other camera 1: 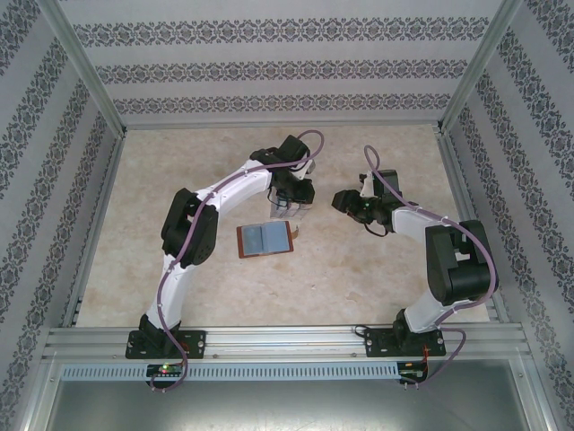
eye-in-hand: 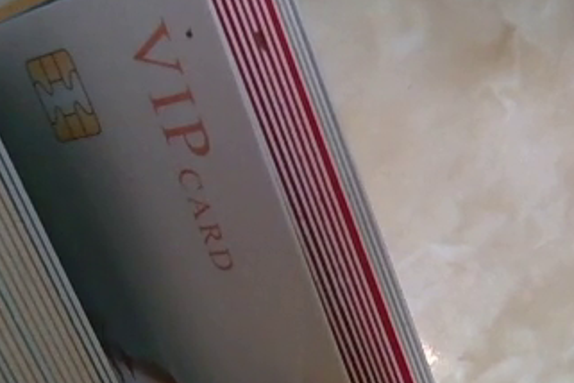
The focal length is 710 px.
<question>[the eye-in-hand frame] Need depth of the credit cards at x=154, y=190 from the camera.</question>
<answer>roughly 82 millimeters</answer>
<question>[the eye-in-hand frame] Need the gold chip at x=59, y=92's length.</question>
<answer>roughly 11 millimeters</answer>
